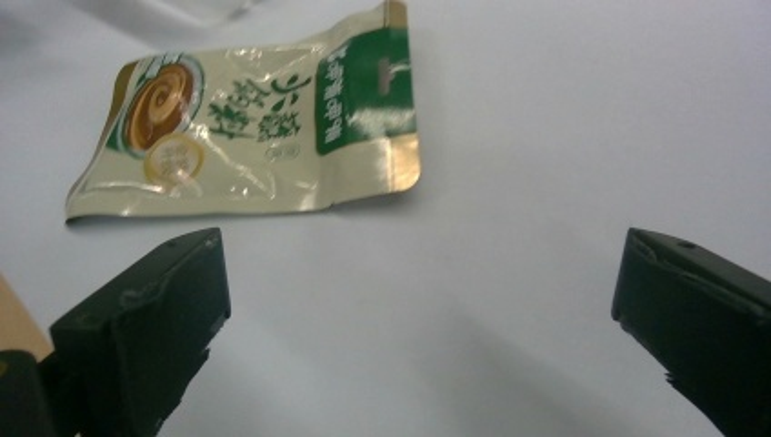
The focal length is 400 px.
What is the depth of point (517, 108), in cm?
19.9
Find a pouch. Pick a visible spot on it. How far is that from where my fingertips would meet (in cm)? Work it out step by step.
Where the fingertips would meet: at (415, 248), depth: about 11.2 cm
Pouch: at (255, 117), depth: about 20.7 cm
Ahead = object depth - fingertip depth = 20.7 - 11.2 = 9.5 cm
Right of the fingertips: about -7.7 cm
Down from the fingertips: about -6.2 cm
Straight-line distance = sqrt(ahead^2 + right^2 + down^2) = sqrt(9.5^2 + (-7.7)^2 + (-6.2)^2) = 13.7 cm
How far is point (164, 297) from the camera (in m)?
0.07
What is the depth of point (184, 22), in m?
0.28
